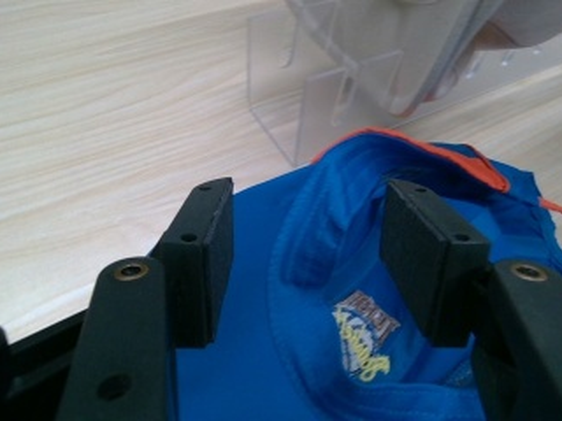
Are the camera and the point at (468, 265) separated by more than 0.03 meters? Yep.
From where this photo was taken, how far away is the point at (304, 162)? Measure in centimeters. The camera is 24.6 centimeters from the point at (304, 162).
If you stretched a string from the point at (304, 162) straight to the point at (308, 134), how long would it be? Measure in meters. 0.025 meters or so.
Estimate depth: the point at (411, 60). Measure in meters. 0.204 meters from the camera.
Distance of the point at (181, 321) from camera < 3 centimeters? Nope.
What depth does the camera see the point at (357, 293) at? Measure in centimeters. 19.4 centimeters from the camera.
